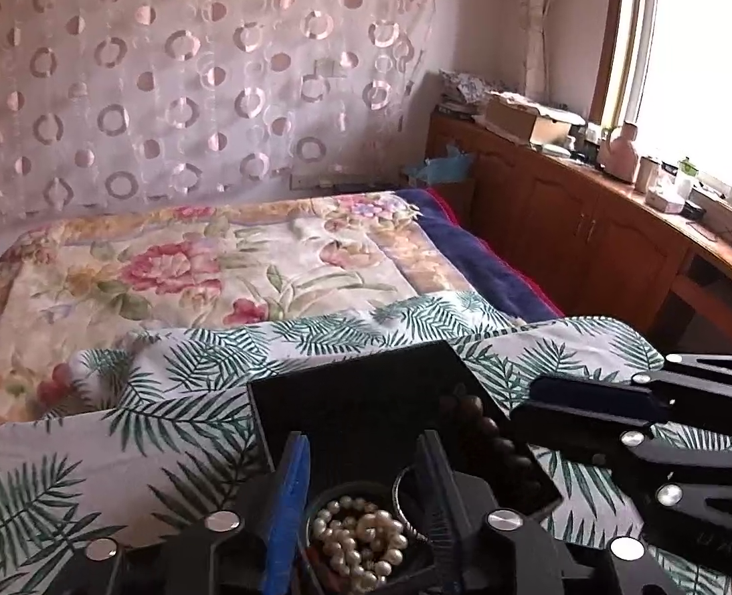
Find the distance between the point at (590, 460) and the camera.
Roughly 11.5 centimeters.
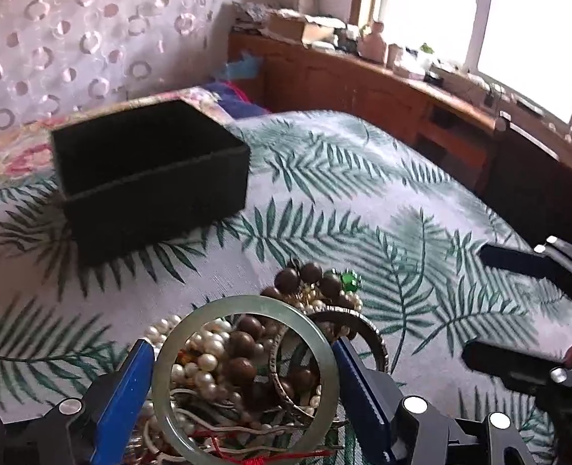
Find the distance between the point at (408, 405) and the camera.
Roughly 7.2 centimeters.
